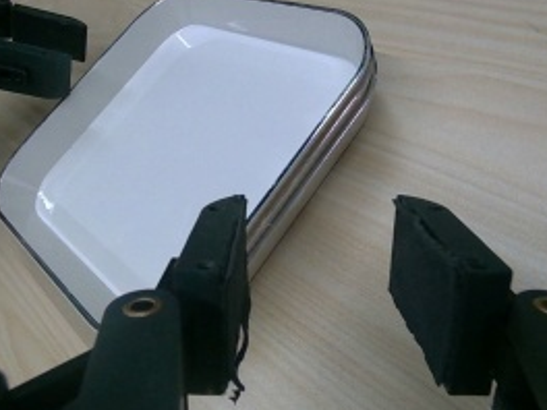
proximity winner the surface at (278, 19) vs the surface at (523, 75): the surface at (523, 75)
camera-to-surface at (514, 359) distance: 6.5 cm
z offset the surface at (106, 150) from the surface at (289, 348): 8.3 cm
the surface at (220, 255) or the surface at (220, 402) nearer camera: the surface at (220, 255)
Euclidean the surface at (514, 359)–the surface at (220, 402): 11.5 cm
